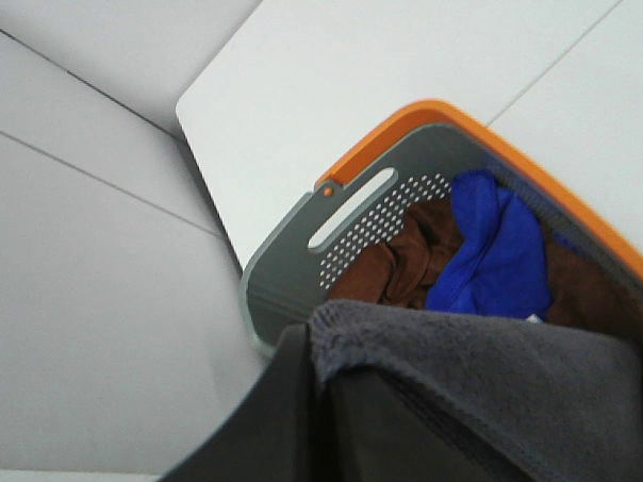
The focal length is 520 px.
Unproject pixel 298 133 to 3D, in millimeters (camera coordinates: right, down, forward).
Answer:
(-37, -174, 841)

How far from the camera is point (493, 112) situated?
2.104 feet

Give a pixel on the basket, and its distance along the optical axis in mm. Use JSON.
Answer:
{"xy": [294, 259], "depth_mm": 545}

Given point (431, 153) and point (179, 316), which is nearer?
point (431, 153)

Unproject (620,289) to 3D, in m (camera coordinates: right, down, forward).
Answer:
(0.231, 0.038, 0.416)

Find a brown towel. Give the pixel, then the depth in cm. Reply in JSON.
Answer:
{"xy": [391, 269], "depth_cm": 56.4}

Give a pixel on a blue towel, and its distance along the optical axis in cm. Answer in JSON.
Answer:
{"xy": [496, 259], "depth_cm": 50.5}

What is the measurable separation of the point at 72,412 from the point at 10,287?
0.134m

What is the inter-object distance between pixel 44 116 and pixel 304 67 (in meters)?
0.415

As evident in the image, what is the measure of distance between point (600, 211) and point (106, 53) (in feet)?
2.806

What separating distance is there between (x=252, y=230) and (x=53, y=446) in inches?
18.16

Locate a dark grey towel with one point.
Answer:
(485,385)

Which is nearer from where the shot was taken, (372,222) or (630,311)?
(630,311)

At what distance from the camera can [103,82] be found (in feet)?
3.240

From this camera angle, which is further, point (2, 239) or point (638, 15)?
point (638, 15)

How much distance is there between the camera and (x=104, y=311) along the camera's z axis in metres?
0.556

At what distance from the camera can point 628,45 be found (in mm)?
569

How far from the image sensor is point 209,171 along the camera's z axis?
0.950 metres

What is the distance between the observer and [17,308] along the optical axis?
1.550 ft

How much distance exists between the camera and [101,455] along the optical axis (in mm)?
434

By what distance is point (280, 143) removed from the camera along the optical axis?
85.9cm
